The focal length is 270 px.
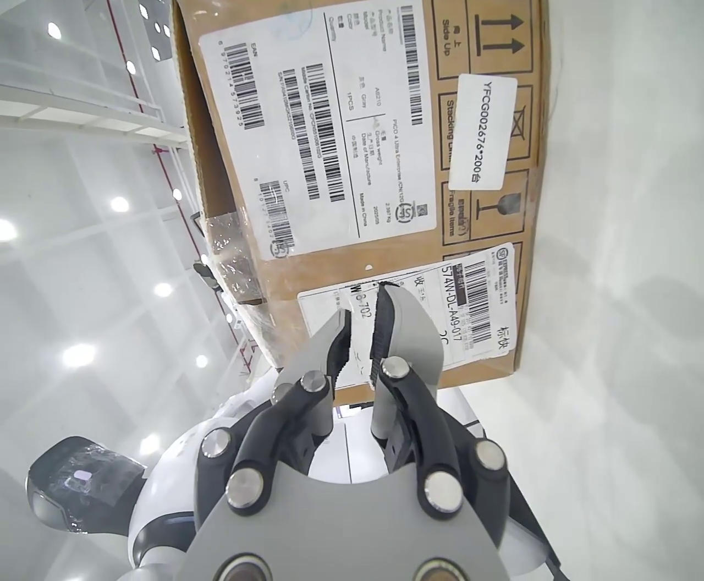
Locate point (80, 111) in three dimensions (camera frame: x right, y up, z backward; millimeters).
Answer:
(-3047, 2129, -2763)

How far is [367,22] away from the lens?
10.5 cm

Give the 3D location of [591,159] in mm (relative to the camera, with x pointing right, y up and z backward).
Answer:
(105, 58, -106)

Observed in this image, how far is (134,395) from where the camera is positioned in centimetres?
344.4

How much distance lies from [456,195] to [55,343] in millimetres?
4109

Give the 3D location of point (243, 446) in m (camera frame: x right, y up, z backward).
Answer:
(-0.025, -0.037, -0.067)

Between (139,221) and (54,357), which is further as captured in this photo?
(139,221)

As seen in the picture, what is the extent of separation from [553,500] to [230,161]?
28.9cm

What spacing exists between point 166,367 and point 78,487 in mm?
4149

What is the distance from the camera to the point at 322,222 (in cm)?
14.0

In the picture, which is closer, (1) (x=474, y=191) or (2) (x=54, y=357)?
(1) (x=474, y=191)

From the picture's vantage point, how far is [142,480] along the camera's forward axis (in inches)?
22.27

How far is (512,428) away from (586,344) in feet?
0.388

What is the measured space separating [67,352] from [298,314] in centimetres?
406.1

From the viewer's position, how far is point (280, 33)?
105 millimetres

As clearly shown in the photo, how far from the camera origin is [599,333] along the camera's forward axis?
12.1cm

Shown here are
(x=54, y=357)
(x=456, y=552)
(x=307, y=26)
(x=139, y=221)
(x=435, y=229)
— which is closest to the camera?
(x=456, y=552)

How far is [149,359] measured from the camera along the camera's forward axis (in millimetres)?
3758

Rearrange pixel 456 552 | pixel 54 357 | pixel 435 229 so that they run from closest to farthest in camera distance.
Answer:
pixel 456 552 < pixel 435 229 < pixel 54 357

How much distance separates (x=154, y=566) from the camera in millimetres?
359

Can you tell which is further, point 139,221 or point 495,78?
point 139,221

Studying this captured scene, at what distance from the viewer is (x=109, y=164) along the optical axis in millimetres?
3603

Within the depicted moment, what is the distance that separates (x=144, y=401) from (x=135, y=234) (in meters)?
2.371
